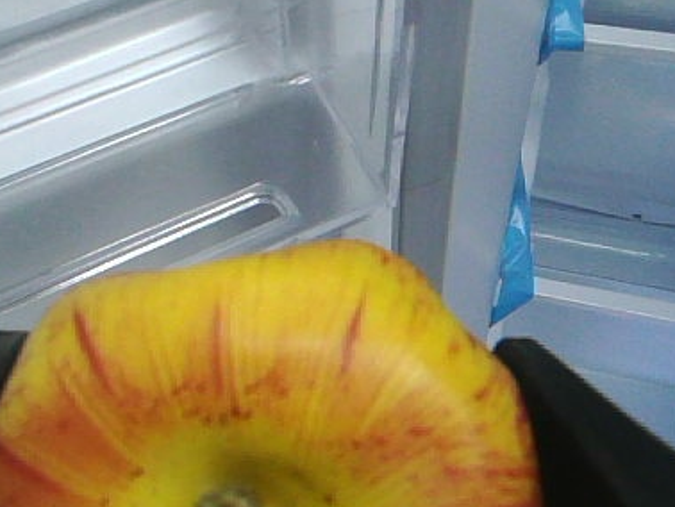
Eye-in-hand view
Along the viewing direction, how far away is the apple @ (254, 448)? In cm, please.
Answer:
Close to 8.9 cm.
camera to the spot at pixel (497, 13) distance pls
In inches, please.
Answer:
It's about 11.3 in away.
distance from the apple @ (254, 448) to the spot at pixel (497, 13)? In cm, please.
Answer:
Just about 22.8 cm.
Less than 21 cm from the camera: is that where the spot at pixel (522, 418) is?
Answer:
Yep.
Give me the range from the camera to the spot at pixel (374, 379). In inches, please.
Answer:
3.6 in.
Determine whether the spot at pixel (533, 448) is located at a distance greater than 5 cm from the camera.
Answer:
Yep.
